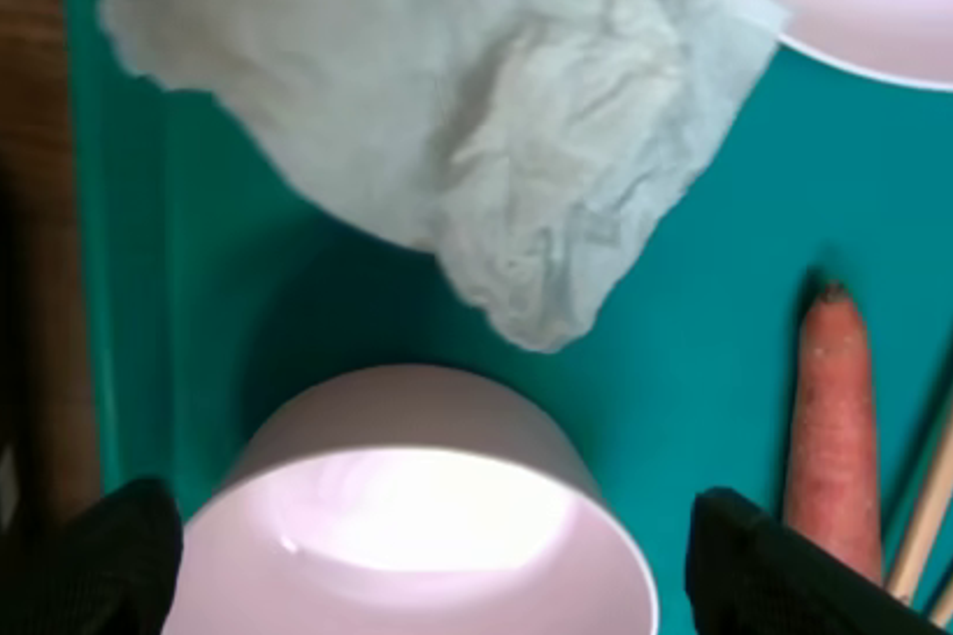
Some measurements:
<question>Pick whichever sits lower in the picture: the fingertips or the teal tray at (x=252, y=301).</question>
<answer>the fingertips</answer>
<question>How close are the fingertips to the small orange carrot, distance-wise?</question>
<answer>14.1cm</answer>
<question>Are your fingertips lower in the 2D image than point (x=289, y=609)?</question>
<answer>no</answer>
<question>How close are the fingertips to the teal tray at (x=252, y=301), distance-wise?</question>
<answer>10.9cm</answer>
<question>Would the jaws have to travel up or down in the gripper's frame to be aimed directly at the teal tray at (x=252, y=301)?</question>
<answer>down</answer>
